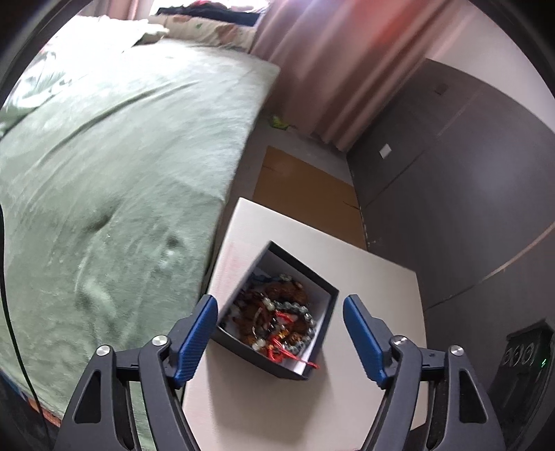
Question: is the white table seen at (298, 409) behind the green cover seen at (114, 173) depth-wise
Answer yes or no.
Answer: No

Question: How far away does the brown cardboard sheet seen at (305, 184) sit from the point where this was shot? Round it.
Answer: About 119 cm

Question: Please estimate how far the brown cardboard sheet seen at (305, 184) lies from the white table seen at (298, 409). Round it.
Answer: About 113 cm

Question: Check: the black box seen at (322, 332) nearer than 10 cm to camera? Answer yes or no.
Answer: No

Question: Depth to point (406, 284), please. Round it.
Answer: About 40 cm

